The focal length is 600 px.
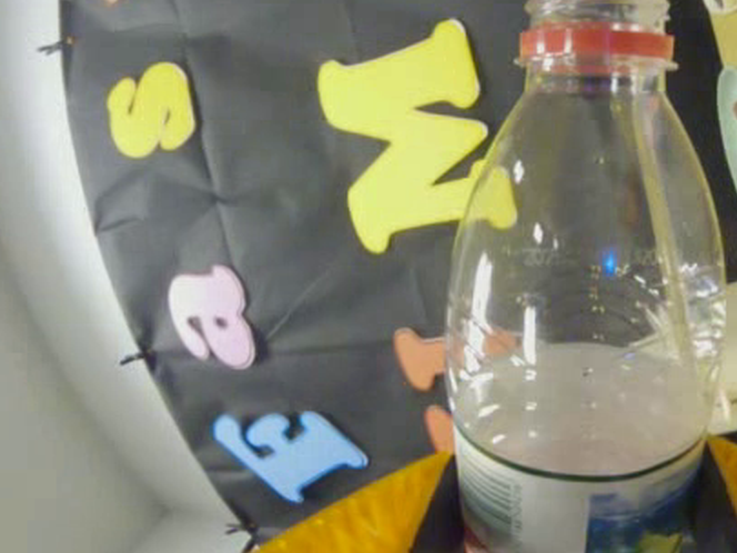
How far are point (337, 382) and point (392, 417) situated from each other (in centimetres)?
13.8

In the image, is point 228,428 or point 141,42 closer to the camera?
point 141,42

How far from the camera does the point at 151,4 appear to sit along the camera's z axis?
1165 millimetres

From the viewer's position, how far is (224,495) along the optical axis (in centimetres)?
163.0

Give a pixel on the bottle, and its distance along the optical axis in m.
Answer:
(579,339), 0.092 m

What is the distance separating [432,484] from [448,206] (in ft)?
2.785

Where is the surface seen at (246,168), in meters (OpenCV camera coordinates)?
(-0.253, -0.236, 1.167)

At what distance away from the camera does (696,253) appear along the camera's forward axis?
90mm

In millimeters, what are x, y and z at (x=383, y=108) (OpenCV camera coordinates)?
(14, -315, 956)

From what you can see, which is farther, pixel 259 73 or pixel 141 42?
pixel 141 42

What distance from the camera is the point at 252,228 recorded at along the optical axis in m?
1.209

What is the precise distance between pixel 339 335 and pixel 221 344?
365 mm

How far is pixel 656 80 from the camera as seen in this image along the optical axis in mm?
90

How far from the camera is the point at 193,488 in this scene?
1834 mm

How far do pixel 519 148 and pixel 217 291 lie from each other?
4.224 ft

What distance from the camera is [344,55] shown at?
0.969 meters

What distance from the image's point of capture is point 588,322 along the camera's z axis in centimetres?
9.1

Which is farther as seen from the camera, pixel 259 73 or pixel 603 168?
pixel 259 73
